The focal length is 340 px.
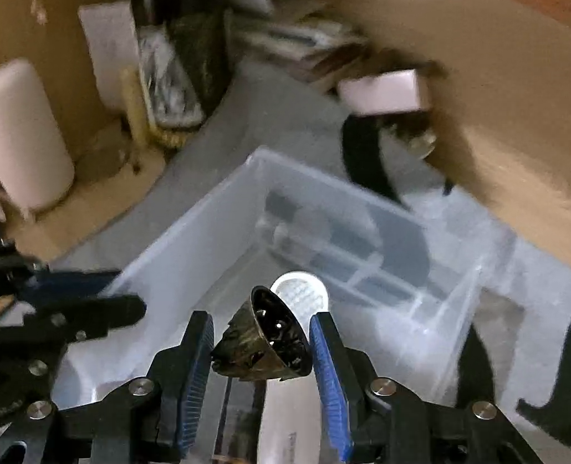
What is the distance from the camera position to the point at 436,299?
8.54 inches

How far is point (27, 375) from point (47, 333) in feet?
0.076

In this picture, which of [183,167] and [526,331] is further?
[183,167]

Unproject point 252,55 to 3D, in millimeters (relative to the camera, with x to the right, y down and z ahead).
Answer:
(-25, -148, 260)

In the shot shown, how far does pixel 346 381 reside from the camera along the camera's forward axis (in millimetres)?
80

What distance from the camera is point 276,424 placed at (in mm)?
158

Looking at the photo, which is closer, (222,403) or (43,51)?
(222,403)

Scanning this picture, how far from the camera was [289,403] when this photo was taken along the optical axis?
0.537ft

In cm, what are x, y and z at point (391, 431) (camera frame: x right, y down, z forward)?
(2.3, 4.2, 6.2)

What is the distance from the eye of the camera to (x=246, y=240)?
0.261 meters

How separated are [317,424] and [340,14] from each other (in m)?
0.369

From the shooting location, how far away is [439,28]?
0.851 ft

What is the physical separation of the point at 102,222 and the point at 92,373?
0.159 meters

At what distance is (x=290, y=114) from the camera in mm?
279

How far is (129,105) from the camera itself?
1.081 ft

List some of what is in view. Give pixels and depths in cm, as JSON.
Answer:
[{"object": "small dark brass bell", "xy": [268, 343], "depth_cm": 10.4}]

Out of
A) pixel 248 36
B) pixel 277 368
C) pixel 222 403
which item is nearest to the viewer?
pixel 277 368

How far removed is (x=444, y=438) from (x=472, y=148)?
1.076ft
